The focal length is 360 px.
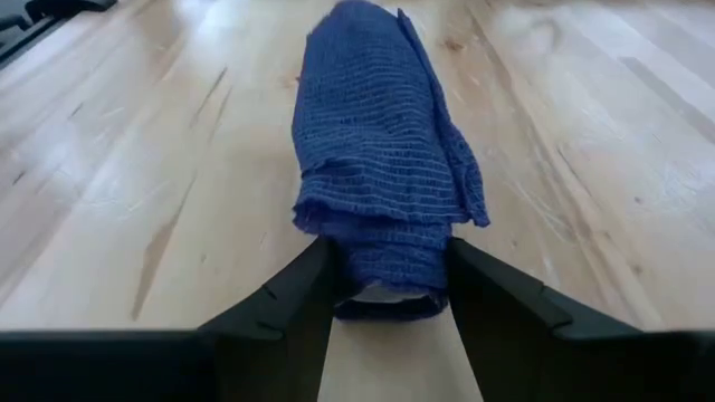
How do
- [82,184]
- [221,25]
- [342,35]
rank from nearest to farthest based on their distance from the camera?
[342,35], [82,184], [221,25]

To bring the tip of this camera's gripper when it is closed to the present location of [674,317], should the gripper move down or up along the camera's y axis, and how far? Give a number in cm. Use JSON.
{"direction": "down", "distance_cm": 2.2}

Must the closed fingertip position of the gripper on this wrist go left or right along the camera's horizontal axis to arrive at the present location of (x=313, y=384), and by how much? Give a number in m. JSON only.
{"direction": "left", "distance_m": 0.020}

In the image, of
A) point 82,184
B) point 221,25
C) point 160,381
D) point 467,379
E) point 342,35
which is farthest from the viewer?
point 221,25

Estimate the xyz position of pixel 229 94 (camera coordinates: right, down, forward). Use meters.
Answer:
(-0.073, -0.060, 0.209)

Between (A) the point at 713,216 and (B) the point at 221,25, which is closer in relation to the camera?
(A) the point at 713,216

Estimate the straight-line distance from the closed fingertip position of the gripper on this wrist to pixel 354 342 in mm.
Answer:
29

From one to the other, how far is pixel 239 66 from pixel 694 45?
0.342 m

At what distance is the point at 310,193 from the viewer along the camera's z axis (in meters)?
0.098

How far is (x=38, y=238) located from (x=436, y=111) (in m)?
0.153

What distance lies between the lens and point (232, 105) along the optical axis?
20.1 centimetres

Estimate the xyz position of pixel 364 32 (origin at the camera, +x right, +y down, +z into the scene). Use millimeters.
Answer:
(3, -58, 128)

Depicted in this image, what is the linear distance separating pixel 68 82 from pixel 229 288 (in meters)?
0.183

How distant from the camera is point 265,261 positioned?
132 millimetres

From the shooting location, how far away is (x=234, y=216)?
5.78 inches

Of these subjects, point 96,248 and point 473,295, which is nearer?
point 473,295

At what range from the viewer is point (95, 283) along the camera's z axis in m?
0.124

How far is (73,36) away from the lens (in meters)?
0.253

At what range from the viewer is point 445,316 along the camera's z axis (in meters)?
0.121

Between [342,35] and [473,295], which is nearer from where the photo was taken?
[473,295]

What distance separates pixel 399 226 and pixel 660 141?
18.3 centimetres

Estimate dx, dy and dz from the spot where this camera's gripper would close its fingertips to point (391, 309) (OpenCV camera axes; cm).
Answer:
(0.0, 1.6, 0.3)

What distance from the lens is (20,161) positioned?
164 millimetres

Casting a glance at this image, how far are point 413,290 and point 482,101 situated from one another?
15.6 centimetres

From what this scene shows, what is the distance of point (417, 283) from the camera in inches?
3.68

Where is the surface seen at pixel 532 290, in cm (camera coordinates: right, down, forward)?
(3.5, 1.9, 7.2)
